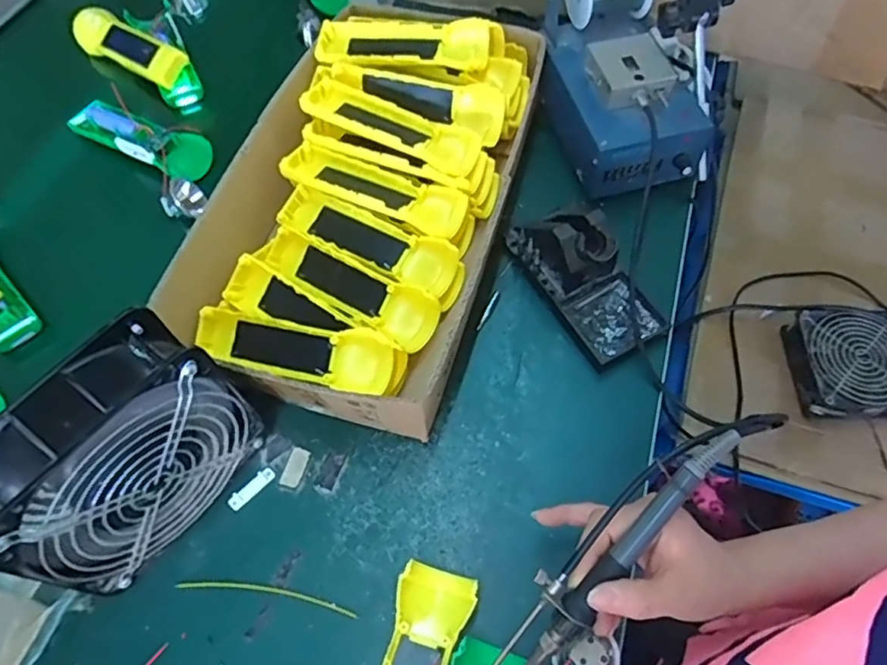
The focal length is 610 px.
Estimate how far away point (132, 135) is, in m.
0.610
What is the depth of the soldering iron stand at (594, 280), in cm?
51.6
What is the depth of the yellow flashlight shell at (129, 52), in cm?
67.7
